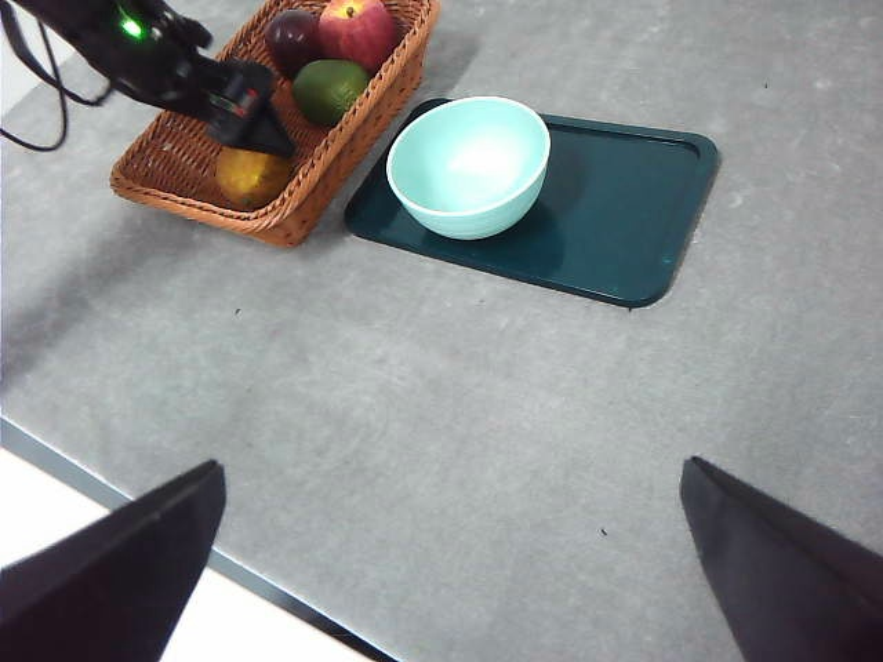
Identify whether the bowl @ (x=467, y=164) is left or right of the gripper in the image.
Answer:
Right.
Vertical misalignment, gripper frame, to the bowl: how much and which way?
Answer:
Up by 14 millimeters.
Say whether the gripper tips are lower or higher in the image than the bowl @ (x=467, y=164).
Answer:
Lower.
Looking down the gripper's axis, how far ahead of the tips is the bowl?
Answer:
414 millimeters.
